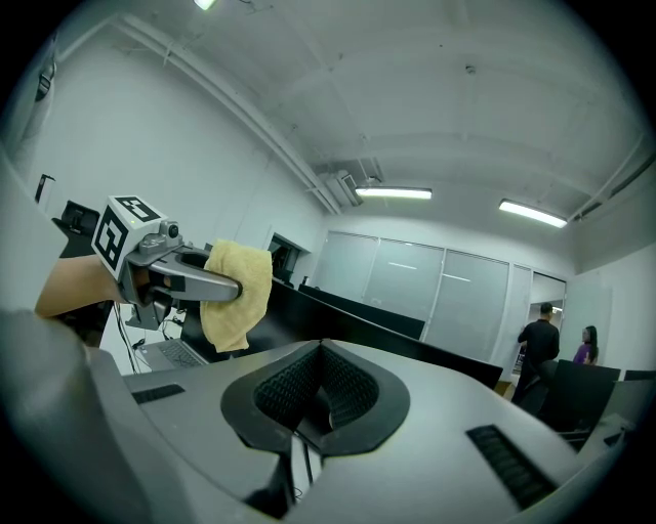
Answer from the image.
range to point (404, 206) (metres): 2.794
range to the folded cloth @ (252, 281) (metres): 0.182
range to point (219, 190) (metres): 1.691
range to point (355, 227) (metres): 3.212
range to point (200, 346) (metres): 0.539
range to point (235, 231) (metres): 2.012
